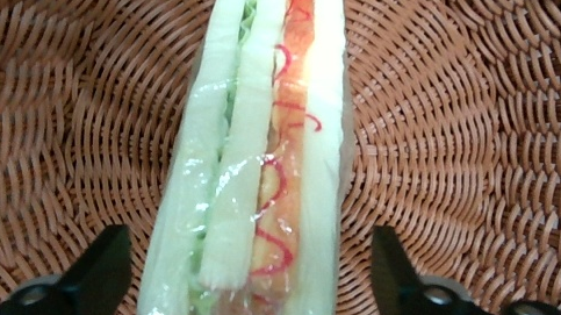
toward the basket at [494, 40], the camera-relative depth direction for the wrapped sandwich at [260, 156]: farther
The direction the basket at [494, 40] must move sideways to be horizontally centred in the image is left.
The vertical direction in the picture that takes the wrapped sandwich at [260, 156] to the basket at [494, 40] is up.
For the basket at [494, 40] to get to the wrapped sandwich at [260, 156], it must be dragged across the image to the left.
